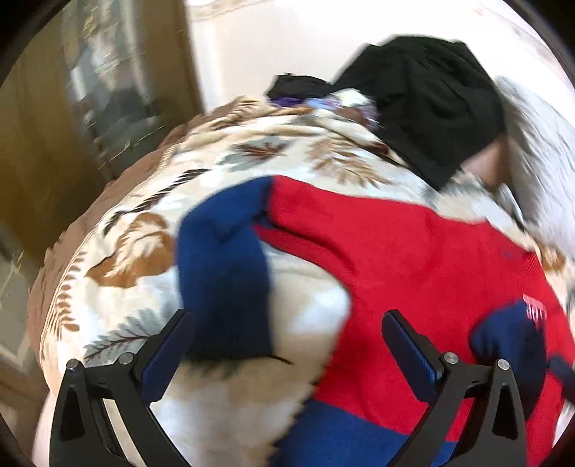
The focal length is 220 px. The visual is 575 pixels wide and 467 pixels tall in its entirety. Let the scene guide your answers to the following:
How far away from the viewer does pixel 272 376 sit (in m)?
0.147

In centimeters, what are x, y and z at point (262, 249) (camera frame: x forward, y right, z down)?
(20.7, -2.3, 0.2)

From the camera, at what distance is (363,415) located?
11.9cm

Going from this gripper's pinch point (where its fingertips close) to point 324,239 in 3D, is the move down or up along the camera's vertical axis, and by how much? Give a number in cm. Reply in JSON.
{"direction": "up", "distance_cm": 4.2}

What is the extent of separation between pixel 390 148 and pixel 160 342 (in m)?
0.428

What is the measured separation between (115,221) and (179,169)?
0.162 m

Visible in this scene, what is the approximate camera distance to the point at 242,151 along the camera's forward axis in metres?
0.396

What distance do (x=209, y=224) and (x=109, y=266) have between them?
0.166m

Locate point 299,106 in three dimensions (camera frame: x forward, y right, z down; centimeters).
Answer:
(48.3, 3.4, -36.3)

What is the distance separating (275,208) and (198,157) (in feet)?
0.957

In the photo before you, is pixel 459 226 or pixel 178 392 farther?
pixel 459 226

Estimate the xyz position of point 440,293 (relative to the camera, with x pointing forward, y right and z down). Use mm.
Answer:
(178, 153, 46)

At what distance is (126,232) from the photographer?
9.38 inches

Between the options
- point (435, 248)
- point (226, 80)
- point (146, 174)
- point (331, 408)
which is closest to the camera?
point (331, 408)

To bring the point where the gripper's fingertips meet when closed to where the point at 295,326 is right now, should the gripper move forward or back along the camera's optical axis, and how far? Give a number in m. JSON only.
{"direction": "forward", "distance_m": 0.041}

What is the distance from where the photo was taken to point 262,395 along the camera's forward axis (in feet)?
0.451

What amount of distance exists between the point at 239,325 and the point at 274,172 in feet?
0.788

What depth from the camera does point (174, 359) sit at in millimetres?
79

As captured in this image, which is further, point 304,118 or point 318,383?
point 304,118

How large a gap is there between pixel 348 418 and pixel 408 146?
430 mm

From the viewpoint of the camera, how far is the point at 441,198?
0.962ft

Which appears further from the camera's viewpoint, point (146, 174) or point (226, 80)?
point (226, 80)

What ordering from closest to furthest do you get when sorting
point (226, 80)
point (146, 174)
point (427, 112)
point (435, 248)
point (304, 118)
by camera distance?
point (435, 248) < point (427, 112) < point (146, 174) < point (304, 118) < point (226, 80)

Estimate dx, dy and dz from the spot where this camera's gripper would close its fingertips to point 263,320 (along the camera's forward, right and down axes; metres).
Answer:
(0.042, -0.019, 0.025)

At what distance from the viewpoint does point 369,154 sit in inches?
14.21

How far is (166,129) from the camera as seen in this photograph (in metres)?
0.759

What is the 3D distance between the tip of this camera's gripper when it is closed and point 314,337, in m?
0.056
